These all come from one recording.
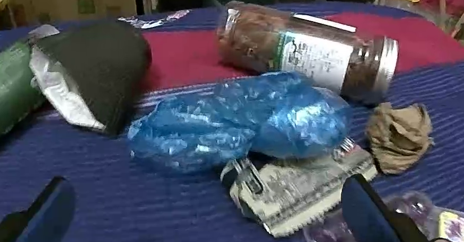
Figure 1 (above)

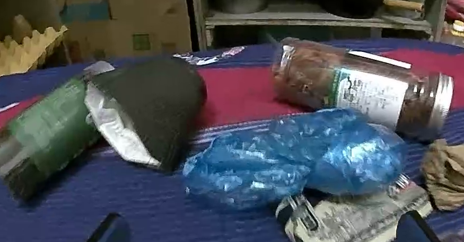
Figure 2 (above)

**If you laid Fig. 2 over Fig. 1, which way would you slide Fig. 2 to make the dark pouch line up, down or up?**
Up.

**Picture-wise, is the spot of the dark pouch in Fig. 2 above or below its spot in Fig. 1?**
Below.

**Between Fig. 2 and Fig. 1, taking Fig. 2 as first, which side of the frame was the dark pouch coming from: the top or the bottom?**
The bottom.

